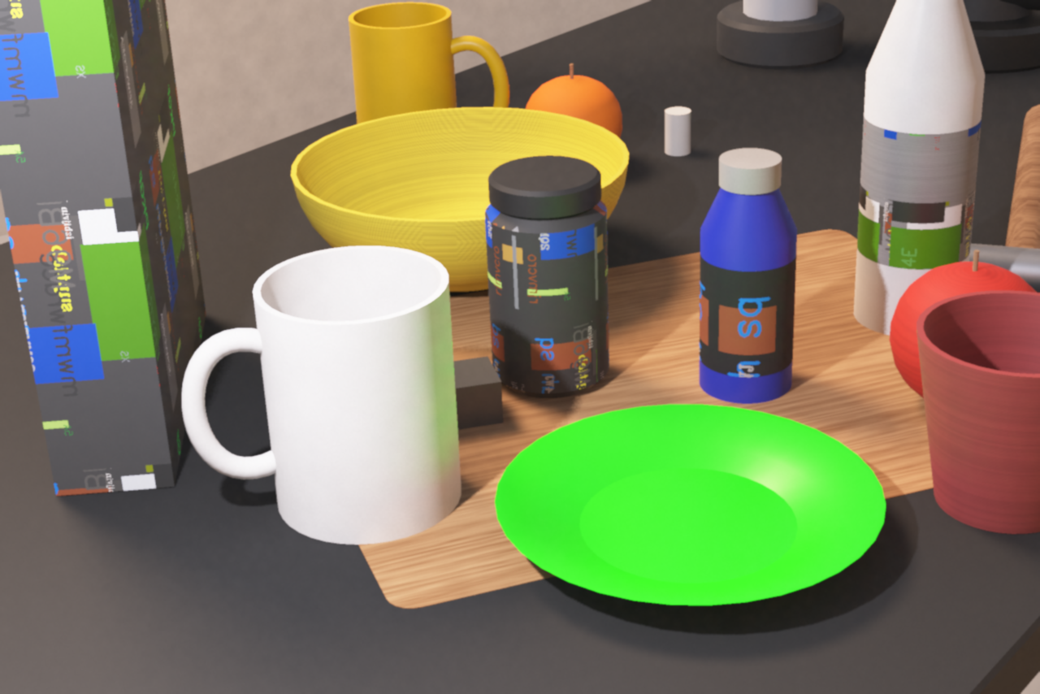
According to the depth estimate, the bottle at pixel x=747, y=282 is 32.3 inches from the camera.
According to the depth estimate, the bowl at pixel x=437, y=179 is 42.7 inches from the camera.
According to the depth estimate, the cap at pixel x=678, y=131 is 46.4 inches from the camera.
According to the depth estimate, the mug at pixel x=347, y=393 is 28.0 inches from the camera.
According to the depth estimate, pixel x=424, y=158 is 42.8 inches from the camera.
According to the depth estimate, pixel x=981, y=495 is 28.6 inches from the camera.
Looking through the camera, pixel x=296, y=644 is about 26.7 inches away.
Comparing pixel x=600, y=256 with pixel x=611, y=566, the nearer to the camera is pixel x=611, y=566.
